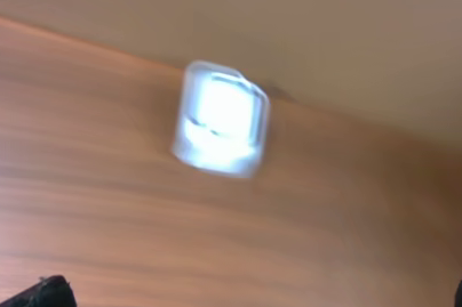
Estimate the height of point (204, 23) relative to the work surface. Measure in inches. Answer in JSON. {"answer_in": 4.3}
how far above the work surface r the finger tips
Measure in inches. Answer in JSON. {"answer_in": 15.7}
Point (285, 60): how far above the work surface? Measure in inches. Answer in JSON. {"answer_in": 3.4}
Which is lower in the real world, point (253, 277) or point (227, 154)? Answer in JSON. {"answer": "point (253, 277)"}
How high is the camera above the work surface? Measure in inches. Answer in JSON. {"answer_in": 19.3}
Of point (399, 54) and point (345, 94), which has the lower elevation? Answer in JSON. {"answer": "point (345, 94)"}
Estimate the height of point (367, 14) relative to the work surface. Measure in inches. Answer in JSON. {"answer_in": 8.5}
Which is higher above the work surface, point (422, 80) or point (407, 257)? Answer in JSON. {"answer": "point (422, 80)"}
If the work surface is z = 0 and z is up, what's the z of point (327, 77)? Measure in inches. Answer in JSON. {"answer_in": 3.1}
